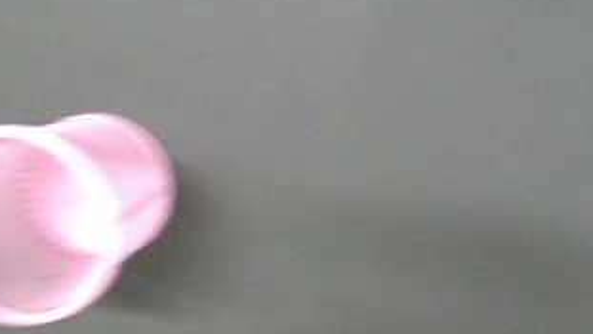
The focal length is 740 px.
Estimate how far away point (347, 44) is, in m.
0.389
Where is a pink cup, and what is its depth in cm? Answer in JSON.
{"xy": [23, 216], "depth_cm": 40.5}
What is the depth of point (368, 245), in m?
0.414
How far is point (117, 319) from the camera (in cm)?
43.2
